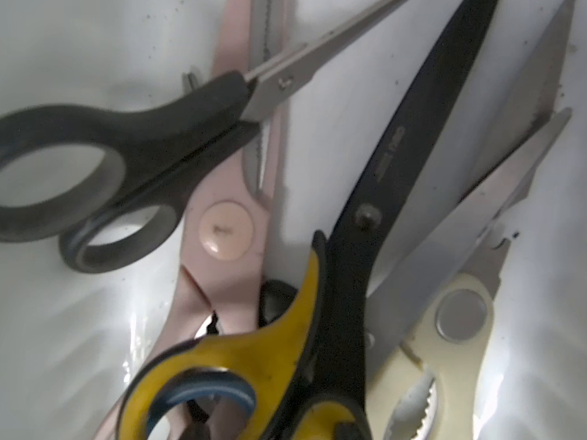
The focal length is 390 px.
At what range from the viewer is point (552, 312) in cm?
13.0

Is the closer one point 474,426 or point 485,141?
point 485,141

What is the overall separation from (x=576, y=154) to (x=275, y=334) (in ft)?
0.32

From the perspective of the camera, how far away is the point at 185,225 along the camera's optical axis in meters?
0.12

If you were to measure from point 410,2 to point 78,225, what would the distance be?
104mm

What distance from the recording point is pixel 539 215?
0.410 ft

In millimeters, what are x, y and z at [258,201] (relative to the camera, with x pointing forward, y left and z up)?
(118, 11, 5)

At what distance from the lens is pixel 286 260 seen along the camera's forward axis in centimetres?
13.1

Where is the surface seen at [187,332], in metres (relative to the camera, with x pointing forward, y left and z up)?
(0.120, 0.034, -0.033)

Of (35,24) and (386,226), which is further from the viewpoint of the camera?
(386,226)

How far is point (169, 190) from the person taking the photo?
0.329ft

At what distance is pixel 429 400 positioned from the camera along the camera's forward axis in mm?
128

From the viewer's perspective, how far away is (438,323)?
12.1 centimetres

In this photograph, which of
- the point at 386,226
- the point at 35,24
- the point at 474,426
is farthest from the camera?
the point at 474,426

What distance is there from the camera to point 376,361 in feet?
0.39

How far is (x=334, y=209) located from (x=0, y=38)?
9.4 cm

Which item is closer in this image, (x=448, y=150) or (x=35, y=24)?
(x=35, y=24)

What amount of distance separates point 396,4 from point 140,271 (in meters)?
0.11

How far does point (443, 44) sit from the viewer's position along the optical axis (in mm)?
110

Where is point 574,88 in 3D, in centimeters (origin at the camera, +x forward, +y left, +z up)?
(11.8, -7.6, 3.3)

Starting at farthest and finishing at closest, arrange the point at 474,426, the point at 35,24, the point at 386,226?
the point at 474,426 → the point at 386,226 → the point at 35,24

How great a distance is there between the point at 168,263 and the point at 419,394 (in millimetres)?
90

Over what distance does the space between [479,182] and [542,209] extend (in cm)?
2.3
